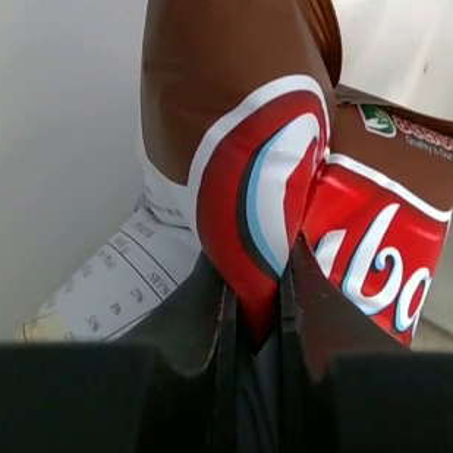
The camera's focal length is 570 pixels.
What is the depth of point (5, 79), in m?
0.195
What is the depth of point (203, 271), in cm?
10.7
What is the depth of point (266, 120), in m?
0.104
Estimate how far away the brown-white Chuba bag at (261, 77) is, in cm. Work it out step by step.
Actual span ≈ 3.8 cm
Edges: (142, 63), (331, 86)
Apparent span = √((331 − 142)² + (86 − 63)²) = 190 px
Distance = focal length × actual span / apparent span = 570 × 3.8 / 190 = 11.4 cm
